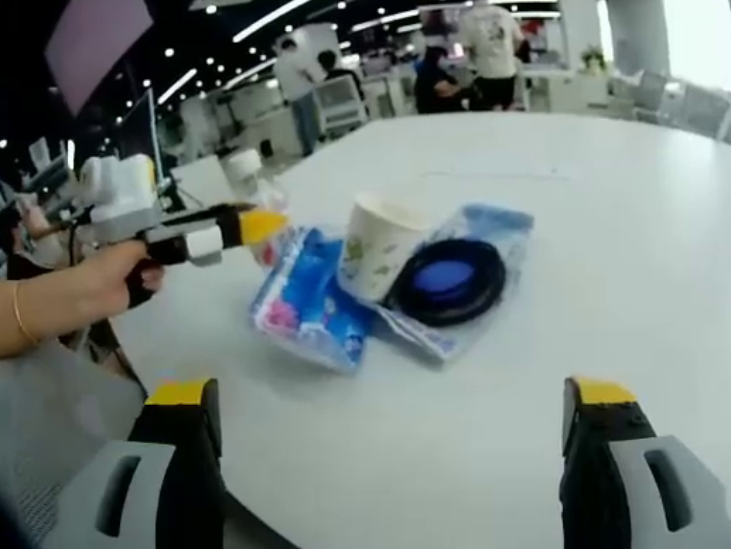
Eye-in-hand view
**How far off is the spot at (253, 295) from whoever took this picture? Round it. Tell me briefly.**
Relative to the camera, the spot at (253, 295) sits at a depth of 15 inches.

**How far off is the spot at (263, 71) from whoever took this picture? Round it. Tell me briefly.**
Relative to the camera, the spot at (263, 71) sits at a depth of 182 inches.

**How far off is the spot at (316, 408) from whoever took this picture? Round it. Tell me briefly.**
Relative to the camera, the spot at (316, 408) sits at a depth of 9 inches.

